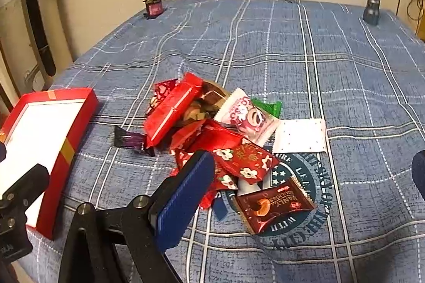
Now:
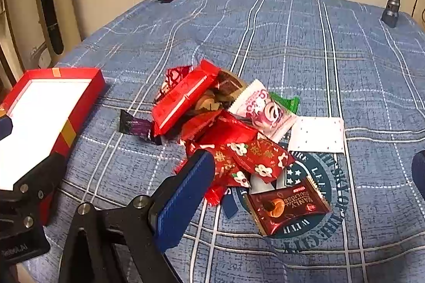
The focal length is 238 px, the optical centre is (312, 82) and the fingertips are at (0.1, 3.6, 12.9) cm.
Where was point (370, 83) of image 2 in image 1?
[350, 82]
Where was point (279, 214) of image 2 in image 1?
[265, 213]
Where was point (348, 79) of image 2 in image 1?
[329, 80]
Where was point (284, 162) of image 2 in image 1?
[269, 164]
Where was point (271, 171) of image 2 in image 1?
[256, 173]
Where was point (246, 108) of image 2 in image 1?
[230, 116]
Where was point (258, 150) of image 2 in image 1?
[243, 154]
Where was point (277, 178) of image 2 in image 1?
[262, 180]
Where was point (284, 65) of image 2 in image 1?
[266, 72]
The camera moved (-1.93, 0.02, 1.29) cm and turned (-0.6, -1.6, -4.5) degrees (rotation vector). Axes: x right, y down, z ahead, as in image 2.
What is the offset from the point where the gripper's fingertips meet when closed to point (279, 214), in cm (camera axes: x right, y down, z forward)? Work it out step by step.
Match in image 1: (265, 213)
Lens distortion: too large to triangulate
Estimated depth ≈ 19.3 cm
Right of the camera ≈ -3.0 cm
Down from the camera ≈ 12.1 cm
Offset = (right, down, depth) − fingertips = (-3.0, 12.1, 19.3) − (0.1, 3.6, 12.9) = (-3.1, 8.5, 6.4) cm
If I closed now, would that point be between the fingertips? no
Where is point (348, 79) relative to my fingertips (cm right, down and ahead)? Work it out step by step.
Match in image 1: (329, 80)
Lens distortion: too large to triangulate
Estimated depth ≈ 37.7 cm
Right of the camera ≈ 5.9 cm
Down from the camera ≈ -0.5 cm
Offset = (right, down, depth) − fingertips = (5.9, -0.5, 37.7) − (0.1, 3.6, 12.9) = (5.8, -4.1, 24.8) cm
If I closed now, would that point be between the fingertips? no
